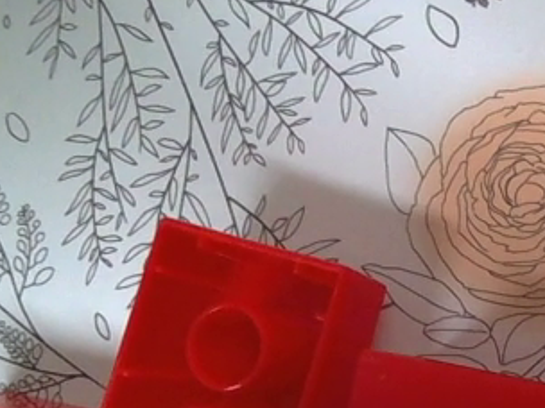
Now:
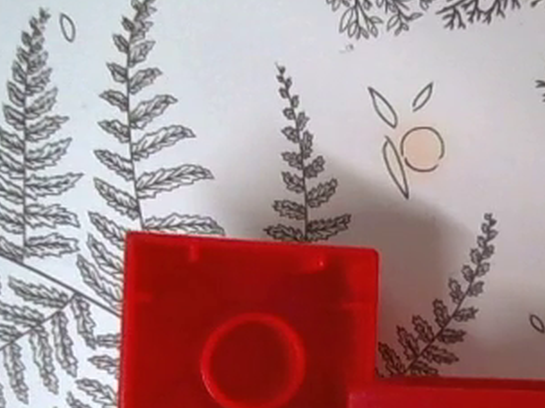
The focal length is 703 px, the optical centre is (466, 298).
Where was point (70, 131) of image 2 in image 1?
out of view
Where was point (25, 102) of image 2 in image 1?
out of view
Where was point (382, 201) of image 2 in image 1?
out of view
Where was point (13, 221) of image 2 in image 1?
out of view
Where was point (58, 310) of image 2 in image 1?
out of view
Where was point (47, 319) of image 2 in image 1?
out of view
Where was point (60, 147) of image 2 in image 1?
out of view
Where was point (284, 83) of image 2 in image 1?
out of view
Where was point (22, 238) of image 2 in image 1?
out of view
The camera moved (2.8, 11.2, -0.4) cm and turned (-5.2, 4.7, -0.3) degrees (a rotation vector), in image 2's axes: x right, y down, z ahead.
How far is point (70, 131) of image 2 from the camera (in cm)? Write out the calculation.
Same point in image 1: out of view, so can't triangulate
Estimated depth ≈ 12.2 cm
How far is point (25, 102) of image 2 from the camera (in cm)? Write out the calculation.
Same point in image 1: out of view, so can't triangulate
Estimated depth ≈ 12.3 cm
